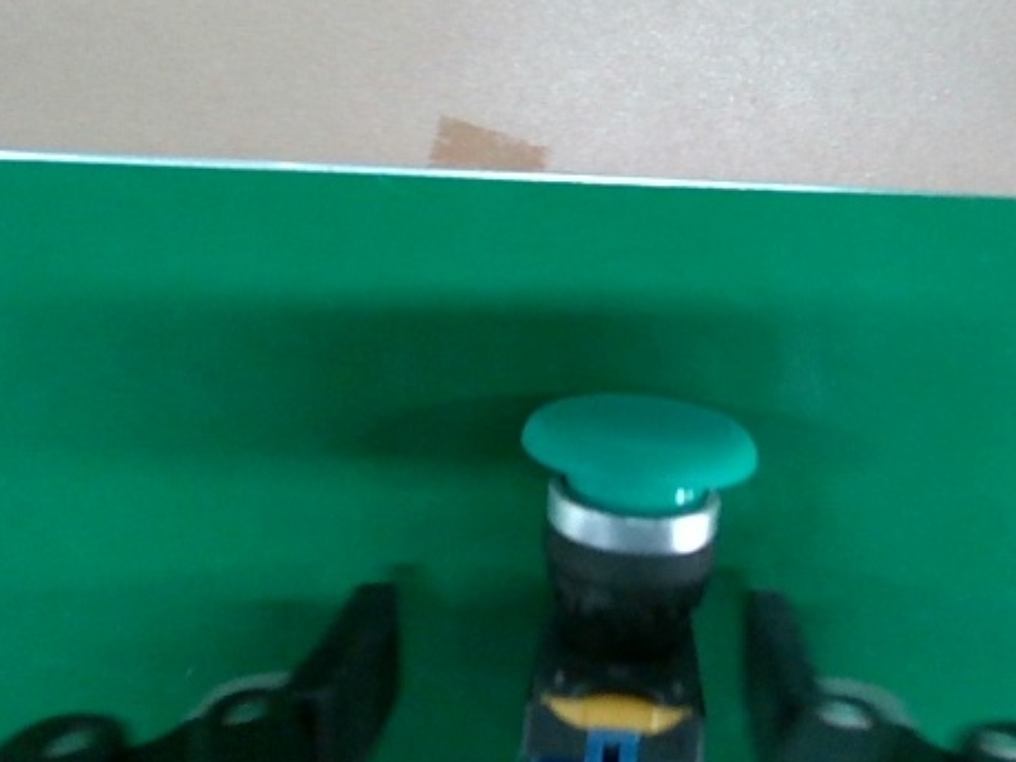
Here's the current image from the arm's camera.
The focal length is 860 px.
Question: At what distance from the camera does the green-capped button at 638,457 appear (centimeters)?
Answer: 13.4cm

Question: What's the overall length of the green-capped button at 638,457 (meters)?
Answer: 0.037m

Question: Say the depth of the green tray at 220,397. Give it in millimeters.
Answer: 155mm

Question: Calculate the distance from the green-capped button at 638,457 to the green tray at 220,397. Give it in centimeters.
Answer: 7.9cm

